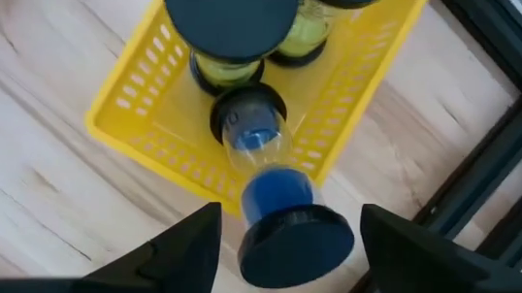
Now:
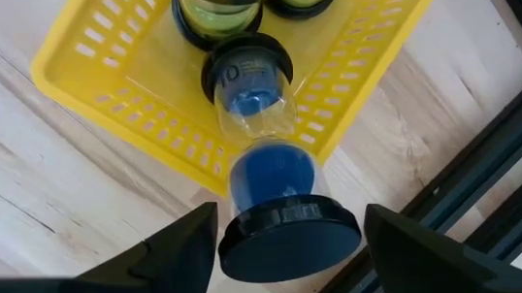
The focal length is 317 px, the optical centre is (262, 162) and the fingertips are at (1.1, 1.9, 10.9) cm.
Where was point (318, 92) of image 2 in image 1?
[315, 126]
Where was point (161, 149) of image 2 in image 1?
[184, 178]
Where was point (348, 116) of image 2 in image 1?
[339, 144]
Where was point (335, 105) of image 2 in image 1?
[328, 135]
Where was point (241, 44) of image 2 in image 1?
[241, 92]
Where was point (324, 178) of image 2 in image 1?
[321, 196]
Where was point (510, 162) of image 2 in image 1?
[500, 177]
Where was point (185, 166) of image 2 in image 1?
[204, 191]
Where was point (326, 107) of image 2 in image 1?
[322, 137]
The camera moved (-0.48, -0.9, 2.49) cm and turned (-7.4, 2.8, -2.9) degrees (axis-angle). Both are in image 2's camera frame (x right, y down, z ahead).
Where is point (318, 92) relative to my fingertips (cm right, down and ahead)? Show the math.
Match in image 1: (315, 126)
Lens distortion: small
Without the rotation = (315, 126) rotated by (7.4, -2.8, 2.9) degrees = (303, 87)
Disparity in x = 303 - 318 = -15 px
Pixels from centre = 303 - 262 = 41 px
Depth = (focal length · move right - pixels from centre · move ahead) / disparity = (317 · (-0.48) - 41 · 2.49) / (-15) = (-152.16 - 102.09) / (-15) = -254.25 / (-15) = 16.9 cm
Right of the camera = (x - centre x) · depth / focal length = (318 - 262) · 16.9 / 317 = 3.0 cm
Down from the camera = (y - centre y) · depth / focal length = (92 - 162) · 16.9 / 317 = -3.7 cm
From the fingertips = (right, down, depth) - fingertips = (3.0, -3.7, 16.9) - (1.1, 1.9, 10.9) = (1.9, -5.6, 6.0) cm
Between the fingers? no
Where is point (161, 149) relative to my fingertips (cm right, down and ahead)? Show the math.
Match in image 1: (184, 178)
Lens distortion: small
Without the rotation = (184, 178) rotated by (7.4, -2.8, 2.9) degrees = (167, 133)
Disparity in y = 133 - 149 = -16 px
Pixels from centre = 133 - 162 = -29 px
Depth = (focal length · move down - pixels from centre · move ahead) / disparity = (317 · (-0.9) - (-29) · 2.49) / (-16) = (-285.3 - (-72.21)) / (-16) = -213.09 / (-16) = 13.3 cm
Right of the camera = (x - centre x) · depth / focal length = (161 - 262) · 13.3 / 317 = -4.2 cm
Down from the camera = (y - centre y) · depth / focal length = (149 - 162) · 13.3 / 317 = -0.5 cm
From the fingertips = (right, down, depth) - fingertips = (-4.2, -0.5, 13.3) - (1.1, 1.9, 10.9) = (-5.3, -2.4, 2.4) cm
Between the fingers? no
